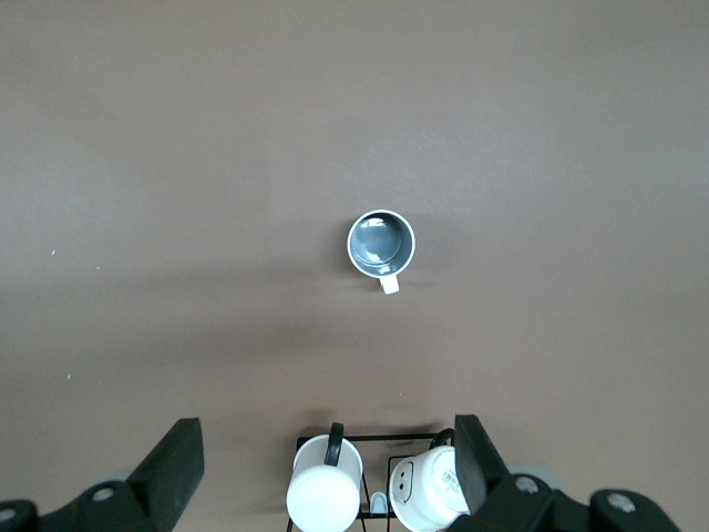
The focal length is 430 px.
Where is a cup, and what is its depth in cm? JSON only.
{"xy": [324, 490], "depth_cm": 49.6}
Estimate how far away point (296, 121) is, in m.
0.592
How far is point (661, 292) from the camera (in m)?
0.626
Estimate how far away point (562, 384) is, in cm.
64.3
